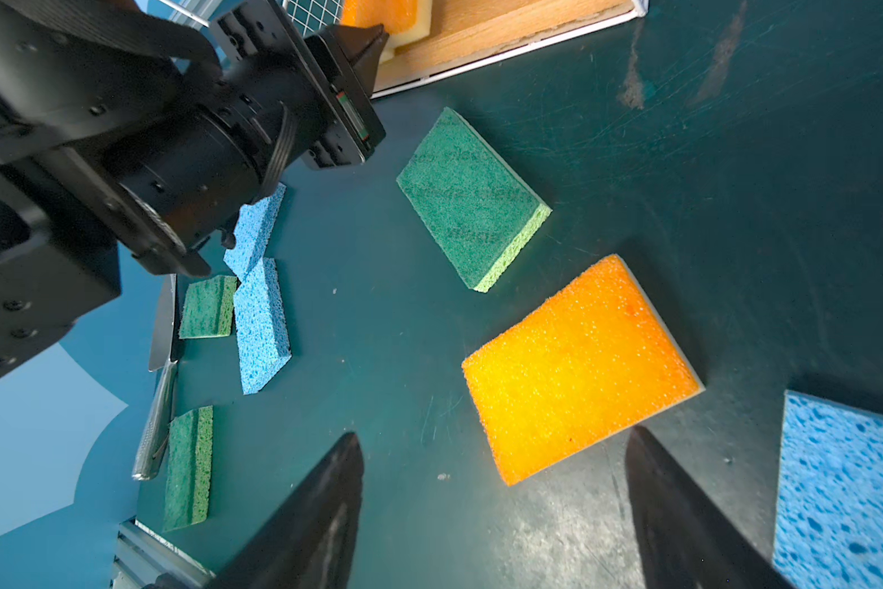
**Question:** length the orange sponge @ (x=590, y=367) please
**Answer:** 11.4 cm

**Question:** In this image, is the green sponge @ (x=480, y=212) narrower than 3 cm? (yes/no)
**Answer:** no

**Question:** Looking at this photo, is the orange sponge @ (x=590, y=367) or the blue sponge @ (x=258, y=304) farther from where the picture was taken?
**Answer:** the blue sponge

